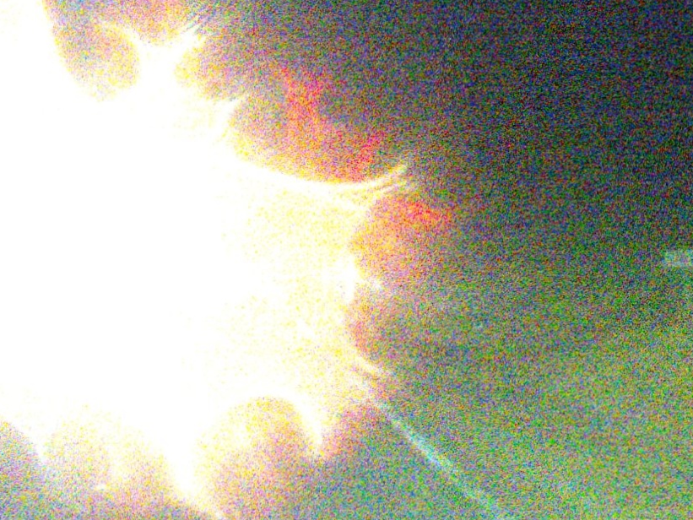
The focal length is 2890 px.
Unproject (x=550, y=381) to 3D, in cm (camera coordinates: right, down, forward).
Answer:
(185, 110, 2633)

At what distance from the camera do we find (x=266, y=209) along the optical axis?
113ft

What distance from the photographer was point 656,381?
23.6 metres

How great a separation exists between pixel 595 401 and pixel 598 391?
2.30ft

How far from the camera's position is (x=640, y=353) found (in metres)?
26.2

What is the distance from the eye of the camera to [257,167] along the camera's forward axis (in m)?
34.5

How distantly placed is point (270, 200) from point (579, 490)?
60.6 feet

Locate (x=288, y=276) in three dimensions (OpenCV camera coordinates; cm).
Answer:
(-69, 19, 3454)

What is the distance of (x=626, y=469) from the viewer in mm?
17558

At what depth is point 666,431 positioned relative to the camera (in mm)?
19676

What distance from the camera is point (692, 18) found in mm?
43080

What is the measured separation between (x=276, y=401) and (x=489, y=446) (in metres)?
14.7

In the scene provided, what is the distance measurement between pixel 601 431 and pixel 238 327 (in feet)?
44.6

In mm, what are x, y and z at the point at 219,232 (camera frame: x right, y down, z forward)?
(-1523, -329, 34446)

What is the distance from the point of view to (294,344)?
113 ft

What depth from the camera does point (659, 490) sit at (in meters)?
16.7

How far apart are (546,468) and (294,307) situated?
1680cm
